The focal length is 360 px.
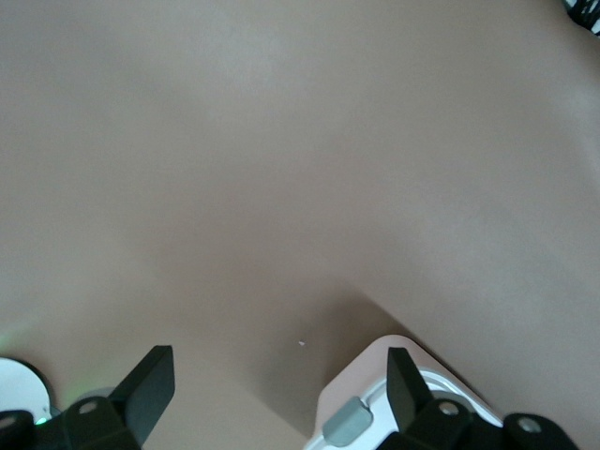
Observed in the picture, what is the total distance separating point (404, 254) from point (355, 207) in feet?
0.334

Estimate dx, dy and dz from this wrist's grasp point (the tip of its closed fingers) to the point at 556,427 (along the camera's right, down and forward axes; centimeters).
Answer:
(7.7, -1.0, -6.9)

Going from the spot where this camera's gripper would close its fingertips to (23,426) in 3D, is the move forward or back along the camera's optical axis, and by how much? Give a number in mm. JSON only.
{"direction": "back", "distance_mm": 65}

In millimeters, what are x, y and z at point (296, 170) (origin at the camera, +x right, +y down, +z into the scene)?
(-9, -84, 519)

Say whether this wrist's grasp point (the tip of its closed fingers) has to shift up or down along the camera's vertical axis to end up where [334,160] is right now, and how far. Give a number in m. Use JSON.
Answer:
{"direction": "up", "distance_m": 0.159}

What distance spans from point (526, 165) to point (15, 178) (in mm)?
743

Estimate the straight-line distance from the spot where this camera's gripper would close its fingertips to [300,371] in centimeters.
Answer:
45.5

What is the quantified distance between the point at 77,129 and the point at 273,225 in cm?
31.4

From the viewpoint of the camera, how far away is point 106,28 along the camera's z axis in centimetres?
48.9

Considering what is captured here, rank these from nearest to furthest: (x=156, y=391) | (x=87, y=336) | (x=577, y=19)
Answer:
(x=156, y=391)
(x=577, y=19)
(x=87, y=336)

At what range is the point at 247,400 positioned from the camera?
1.976 ft

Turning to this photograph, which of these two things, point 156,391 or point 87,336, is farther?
point 87,336

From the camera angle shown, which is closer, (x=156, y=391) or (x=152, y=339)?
(x=156, y=391)

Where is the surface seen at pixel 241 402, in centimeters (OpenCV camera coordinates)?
(-10.3, 29.0, 60.3)

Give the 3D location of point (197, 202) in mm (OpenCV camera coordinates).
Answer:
(-156, -38, 535)

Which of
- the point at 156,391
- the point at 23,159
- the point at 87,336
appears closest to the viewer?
the point at 156,391

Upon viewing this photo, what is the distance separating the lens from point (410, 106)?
19.46 inches

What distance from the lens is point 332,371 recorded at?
58.4 centimetres

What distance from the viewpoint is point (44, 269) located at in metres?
0.567

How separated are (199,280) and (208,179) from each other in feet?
0.515

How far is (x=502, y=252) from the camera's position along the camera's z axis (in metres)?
0.532

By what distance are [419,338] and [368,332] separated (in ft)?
0.262

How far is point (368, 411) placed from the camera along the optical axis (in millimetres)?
418

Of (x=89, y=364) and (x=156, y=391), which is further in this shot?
(x=89, y=364)

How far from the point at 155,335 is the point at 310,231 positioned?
1.000 ft

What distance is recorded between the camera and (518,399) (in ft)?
1.908

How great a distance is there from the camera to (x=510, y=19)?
1.532ft
